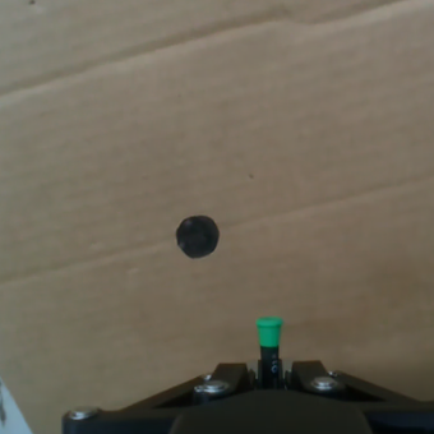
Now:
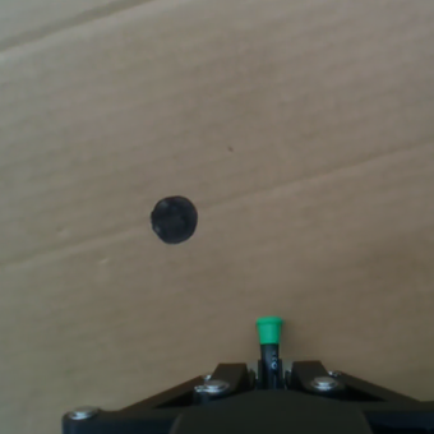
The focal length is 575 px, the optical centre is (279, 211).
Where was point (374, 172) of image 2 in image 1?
[383, 201]
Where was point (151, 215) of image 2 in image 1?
[176, 231]
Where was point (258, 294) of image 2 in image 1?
[272, 304]
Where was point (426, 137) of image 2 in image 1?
[433, 170]
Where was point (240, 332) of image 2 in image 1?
[255, 337]
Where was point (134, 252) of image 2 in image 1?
[160, 264]
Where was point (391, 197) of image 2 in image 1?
[397, 223]
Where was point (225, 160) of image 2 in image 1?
[245, 185]
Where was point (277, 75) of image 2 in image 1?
[296, 112]
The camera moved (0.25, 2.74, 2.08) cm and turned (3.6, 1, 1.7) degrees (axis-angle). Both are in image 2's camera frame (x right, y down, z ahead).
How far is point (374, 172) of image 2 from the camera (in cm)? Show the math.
In image 1: (383, 201)
Lens distortion: small
Without the rotation = (383, 201) rotated by (-3.6, -1, -1.7) degrees = (373, 234)
Disparity in y = 234 − 172 = 62 px
Pixels from centre = 234 − 211 = 23 px
Depth = (focal length × move down − pixels from centre × move ahead) / disparity = (575 × 2.74 − 23 × 2.08) / 62 = (1575.5 − 47.84) / 62 = 1527.66 / 62 = 24.6 cm
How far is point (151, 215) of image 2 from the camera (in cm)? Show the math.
In image 1: (176, 231)
Lens distortion: small
Without the rotation = (176, 231) rotated by (-3.6, -1, -1.7) degrees = (166, 271)
Disparity in y = 271 − 215 = 56 px
Pixels from centre = 271 − 211 = 60 px
Depth = (focal length × move down − pixels from centre × move ahead) / disparity = (575 × 2.74 − 60 × 2.08) / 56 = (1575.5 − 124.8) / 56 = 1450.7 / 56 = 25.9 cm
